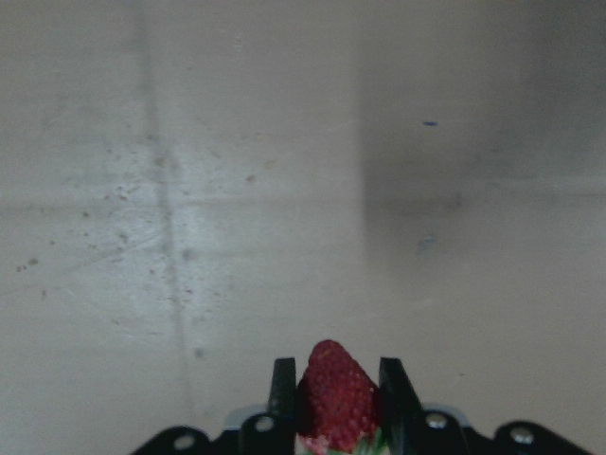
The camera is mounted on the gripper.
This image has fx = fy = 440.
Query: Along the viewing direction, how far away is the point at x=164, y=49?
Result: ~0.203 metres.
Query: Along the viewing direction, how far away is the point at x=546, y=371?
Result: ~0.249 metres.
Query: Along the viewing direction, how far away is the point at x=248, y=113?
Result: ~0.211 metres.
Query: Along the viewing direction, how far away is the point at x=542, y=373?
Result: ~0.250 metres.
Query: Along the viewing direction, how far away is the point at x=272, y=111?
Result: ~0.211 metres.
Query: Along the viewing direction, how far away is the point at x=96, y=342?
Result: ~0.245 metres.
